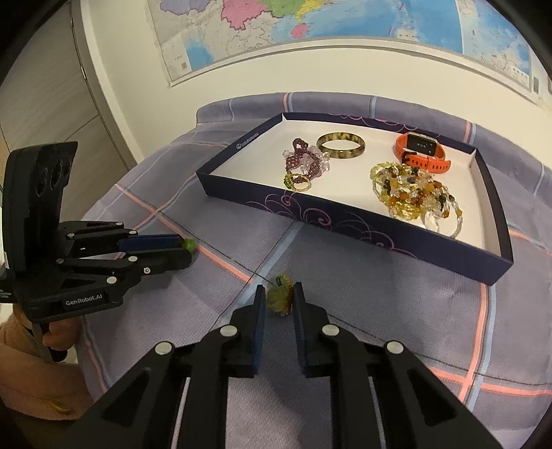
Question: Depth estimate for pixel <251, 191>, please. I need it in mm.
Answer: Estimated at 181 mm.

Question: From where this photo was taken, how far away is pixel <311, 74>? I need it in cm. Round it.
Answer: 30 cm.

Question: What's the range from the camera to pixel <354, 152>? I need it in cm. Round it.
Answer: It's 22 cm away.

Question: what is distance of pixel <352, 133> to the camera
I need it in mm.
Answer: Pixel <352, 133> sits about 254 mm away.

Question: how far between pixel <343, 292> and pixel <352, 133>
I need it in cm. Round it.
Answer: It's about 23 cm.

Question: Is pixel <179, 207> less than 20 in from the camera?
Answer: Yes

